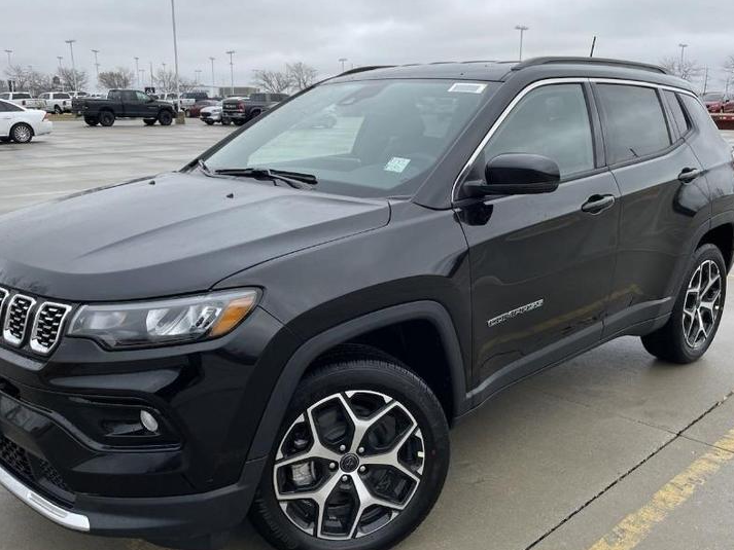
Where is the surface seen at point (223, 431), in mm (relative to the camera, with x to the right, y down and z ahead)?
(-436, 476, 2282)

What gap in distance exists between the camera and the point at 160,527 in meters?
2.28

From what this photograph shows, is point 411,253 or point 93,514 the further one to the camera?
point 411,253

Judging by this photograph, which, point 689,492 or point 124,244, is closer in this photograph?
point 124,244

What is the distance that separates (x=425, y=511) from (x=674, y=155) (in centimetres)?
259

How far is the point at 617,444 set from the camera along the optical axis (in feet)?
12.2

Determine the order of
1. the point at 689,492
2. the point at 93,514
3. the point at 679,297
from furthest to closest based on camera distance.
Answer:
the point at 679,297 > the point at 689,492 > the point at 93,514

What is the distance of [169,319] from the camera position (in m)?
2.23

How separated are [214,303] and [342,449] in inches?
29.2

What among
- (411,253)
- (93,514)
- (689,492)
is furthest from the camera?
(689,492)

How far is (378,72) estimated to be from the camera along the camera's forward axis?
399 cm

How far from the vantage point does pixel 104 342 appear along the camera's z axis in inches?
86.1

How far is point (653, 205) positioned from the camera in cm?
397

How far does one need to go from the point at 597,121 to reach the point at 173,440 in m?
2.65

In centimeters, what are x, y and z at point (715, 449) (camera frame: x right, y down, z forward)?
(166, 84, 365)

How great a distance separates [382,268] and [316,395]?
491mm

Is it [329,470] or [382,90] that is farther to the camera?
[382,90]

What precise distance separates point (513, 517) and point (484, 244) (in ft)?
3.66

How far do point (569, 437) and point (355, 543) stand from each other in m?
1.49

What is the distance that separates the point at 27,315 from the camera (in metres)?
2.31

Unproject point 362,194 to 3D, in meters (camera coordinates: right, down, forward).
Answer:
(-0.02, -0.32, 2.99)

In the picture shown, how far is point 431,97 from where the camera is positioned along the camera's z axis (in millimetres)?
3444

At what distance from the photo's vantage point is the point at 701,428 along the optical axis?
3.89 metres
